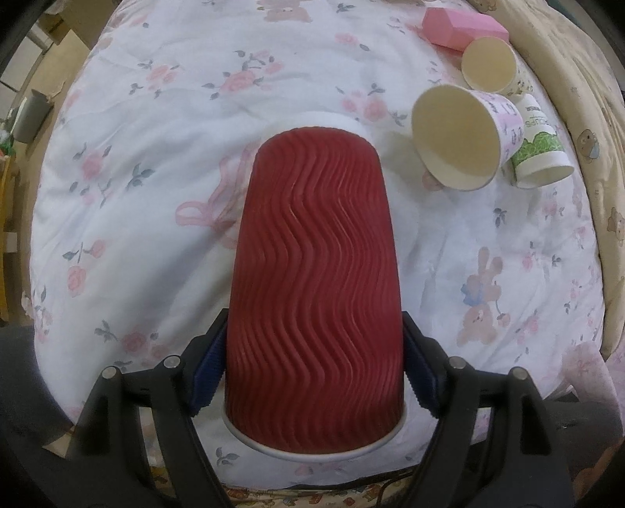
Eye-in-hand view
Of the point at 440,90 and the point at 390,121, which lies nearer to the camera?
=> the point at 440,90
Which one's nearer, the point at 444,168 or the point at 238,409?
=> the point at 238,409
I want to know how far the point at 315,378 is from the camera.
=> 6.5 cm
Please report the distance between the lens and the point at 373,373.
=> 7.0 cm
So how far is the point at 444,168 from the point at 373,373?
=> 13.6 cm
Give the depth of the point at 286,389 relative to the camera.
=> 6.5 cm
